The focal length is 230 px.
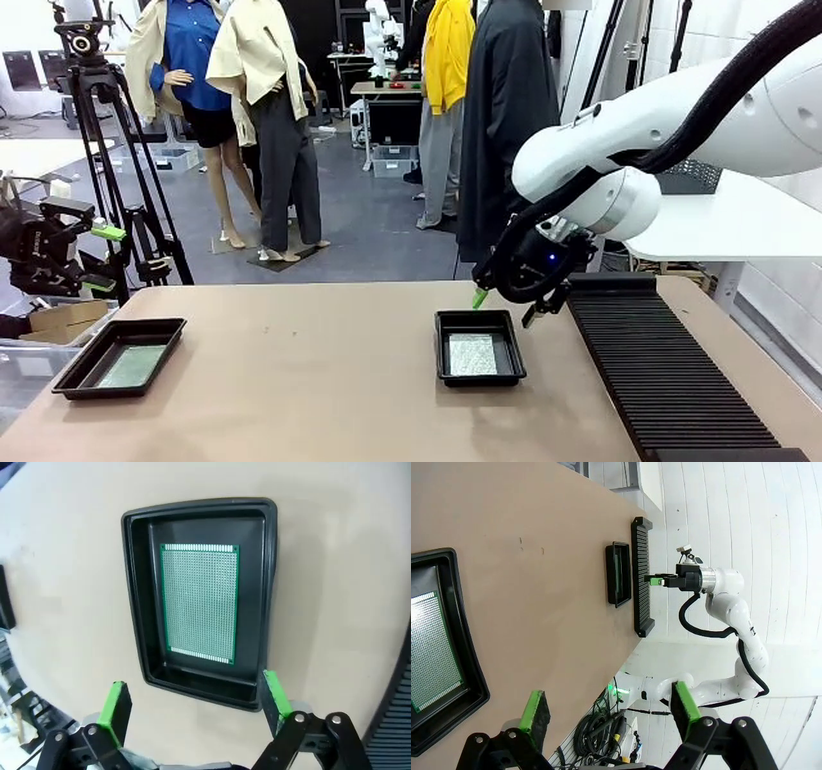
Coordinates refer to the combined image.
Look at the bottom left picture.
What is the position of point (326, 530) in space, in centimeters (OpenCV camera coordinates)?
(9.6, -7.2, 16.0)

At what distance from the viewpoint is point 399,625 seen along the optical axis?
15.7 centimetres

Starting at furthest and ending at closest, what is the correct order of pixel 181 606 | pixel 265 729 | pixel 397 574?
pixel 265 729
pixel 181 606
pixel 397 574

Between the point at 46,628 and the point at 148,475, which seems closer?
the point at 148,475

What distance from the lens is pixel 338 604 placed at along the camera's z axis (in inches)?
6.95

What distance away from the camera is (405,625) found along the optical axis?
15.4 centimetres

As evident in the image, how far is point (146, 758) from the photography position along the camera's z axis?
0.41 metres

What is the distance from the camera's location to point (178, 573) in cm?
22.4

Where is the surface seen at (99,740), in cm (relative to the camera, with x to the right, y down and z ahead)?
(-4.3, 4.8, 7.8)

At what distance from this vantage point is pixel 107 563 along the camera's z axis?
25.8 centimetres

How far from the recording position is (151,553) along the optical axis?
22.6cm

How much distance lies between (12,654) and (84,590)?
545 mm

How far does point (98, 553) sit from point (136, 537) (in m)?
0.09

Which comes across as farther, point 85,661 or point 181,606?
point 85,661

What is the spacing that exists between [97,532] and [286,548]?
8.49 inches

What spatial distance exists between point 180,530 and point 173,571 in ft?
0.14

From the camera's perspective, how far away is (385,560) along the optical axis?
0.480ft
